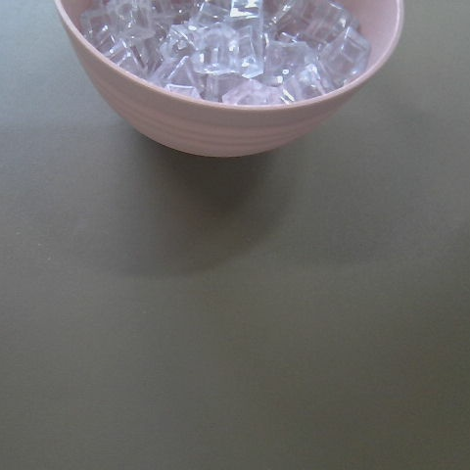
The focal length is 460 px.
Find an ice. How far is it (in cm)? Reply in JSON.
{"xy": [344, 58], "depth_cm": 26.2}
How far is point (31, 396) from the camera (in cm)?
23.7
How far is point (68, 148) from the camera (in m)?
0.304
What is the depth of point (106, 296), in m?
0.264
